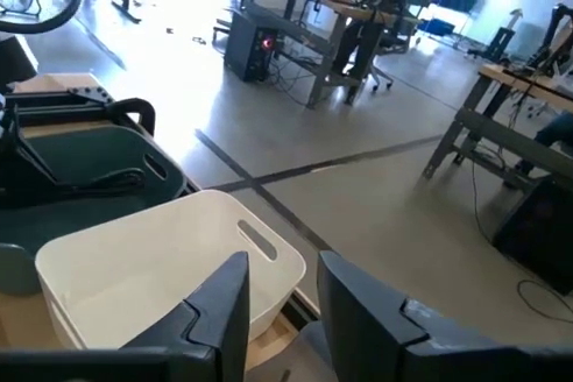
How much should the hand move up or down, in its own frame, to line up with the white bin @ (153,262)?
down: 0.130 m
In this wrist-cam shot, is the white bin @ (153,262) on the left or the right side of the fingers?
left
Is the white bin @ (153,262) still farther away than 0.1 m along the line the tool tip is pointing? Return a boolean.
true
